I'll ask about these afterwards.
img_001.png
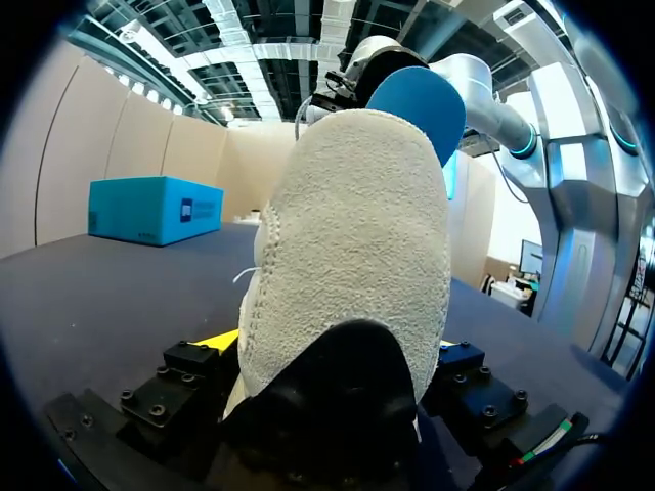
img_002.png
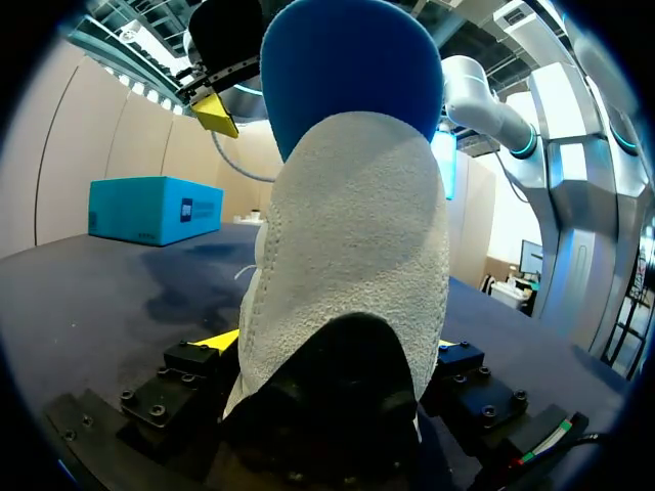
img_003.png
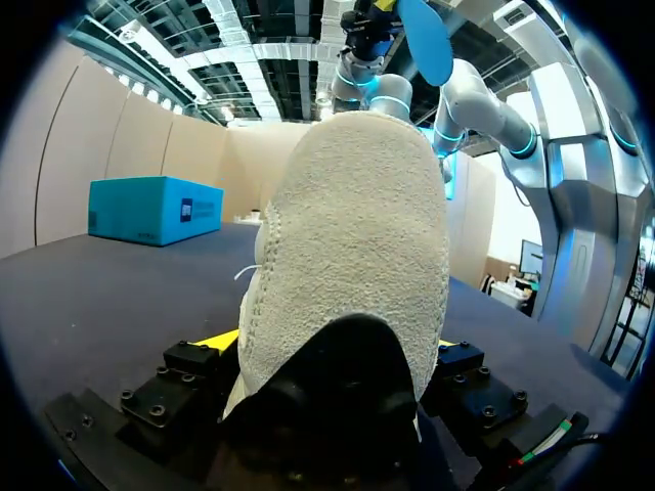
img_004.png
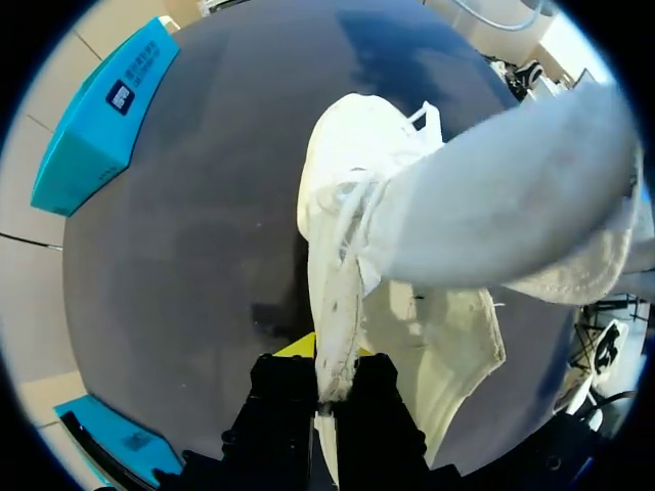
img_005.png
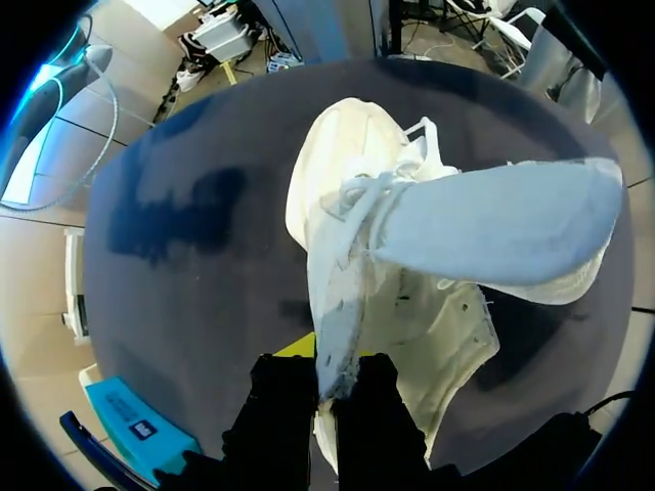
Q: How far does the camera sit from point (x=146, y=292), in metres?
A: 0.27
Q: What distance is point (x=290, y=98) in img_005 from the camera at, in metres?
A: 0.23
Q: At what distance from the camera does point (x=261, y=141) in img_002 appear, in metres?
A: 2.22
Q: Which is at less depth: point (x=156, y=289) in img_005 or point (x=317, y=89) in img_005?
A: point (x=317, y=89) in img_005
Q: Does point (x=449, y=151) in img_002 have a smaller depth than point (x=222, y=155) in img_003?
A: yes
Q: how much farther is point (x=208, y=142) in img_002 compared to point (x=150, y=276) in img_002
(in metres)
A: 1.91
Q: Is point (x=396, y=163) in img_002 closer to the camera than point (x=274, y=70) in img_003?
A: yes
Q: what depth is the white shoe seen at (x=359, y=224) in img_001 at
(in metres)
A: 0.06
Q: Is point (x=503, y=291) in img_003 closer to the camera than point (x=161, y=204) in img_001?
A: no
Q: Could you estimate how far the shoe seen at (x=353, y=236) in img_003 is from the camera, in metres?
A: 0.06
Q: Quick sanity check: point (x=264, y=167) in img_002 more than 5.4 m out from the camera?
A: no
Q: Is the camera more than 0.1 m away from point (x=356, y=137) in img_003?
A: no
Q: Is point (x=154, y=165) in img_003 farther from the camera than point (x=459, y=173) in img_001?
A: no
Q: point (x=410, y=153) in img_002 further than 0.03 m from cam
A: yes
